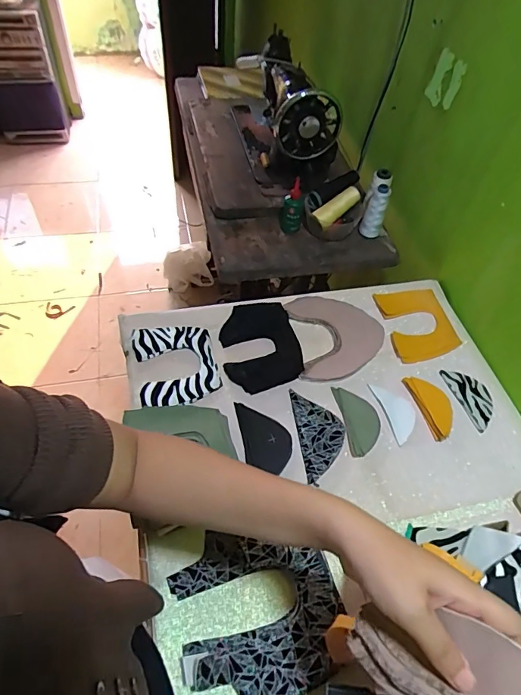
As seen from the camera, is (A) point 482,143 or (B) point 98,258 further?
(B) point 98,258

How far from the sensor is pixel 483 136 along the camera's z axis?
2.397ft

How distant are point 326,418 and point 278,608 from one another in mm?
267

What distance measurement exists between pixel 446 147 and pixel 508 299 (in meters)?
0.323

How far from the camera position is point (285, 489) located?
0.321m

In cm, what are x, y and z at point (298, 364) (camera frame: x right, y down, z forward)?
(6.3, 2.8, 72.4)

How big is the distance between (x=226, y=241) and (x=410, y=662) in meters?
0.777

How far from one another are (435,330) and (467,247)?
15.4 cm

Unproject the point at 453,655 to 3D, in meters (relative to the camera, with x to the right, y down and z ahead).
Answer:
(0.113, 0.180, 0.256)

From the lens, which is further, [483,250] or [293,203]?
[293,203]

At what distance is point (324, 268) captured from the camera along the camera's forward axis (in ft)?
2.987

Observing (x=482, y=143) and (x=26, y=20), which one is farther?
(x=26, y=20)

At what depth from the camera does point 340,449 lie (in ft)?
2.109

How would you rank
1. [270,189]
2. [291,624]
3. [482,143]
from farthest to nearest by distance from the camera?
[270,189] > [482,143] > [291,624]

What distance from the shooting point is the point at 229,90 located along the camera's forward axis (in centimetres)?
125.4

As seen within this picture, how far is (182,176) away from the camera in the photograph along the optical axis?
2165 millimetres

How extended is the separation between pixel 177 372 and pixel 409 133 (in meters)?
0.667

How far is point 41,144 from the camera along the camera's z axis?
226.4cm

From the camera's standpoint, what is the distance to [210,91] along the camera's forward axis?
4.200 ft

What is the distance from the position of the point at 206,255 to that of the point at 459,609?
1515 mm

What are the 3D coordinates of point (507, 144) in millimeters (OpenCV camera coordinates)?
(381, -314, 675)

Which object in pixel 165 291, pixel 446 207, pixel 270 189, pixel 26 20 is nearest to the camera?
pixel 446 207

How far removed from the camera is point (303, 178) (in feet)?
3.223
